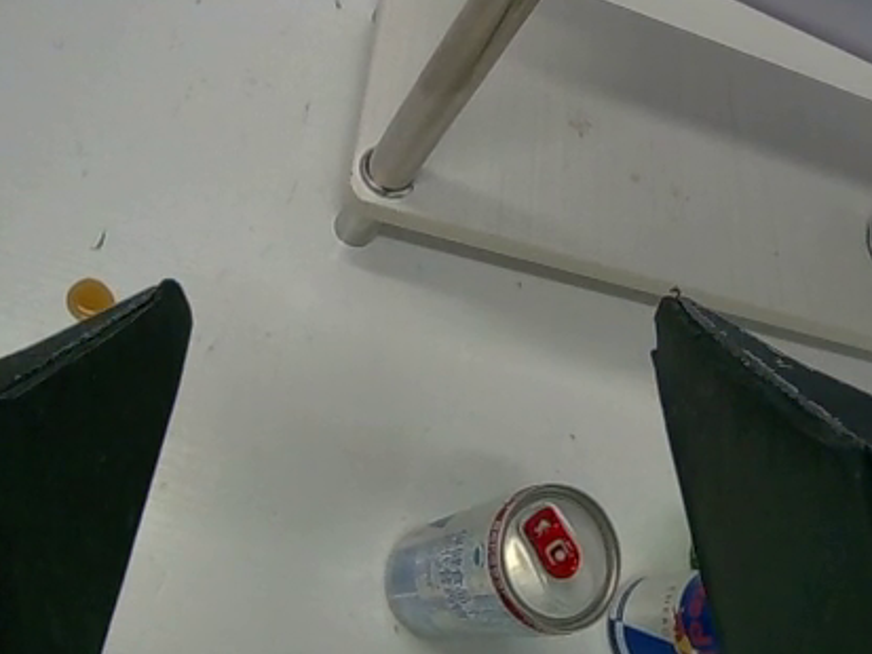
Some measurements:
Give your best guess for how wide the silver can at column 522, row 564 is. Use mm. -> 51
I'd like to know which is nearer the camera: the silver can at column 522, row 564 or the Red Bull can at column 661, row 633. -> silver can
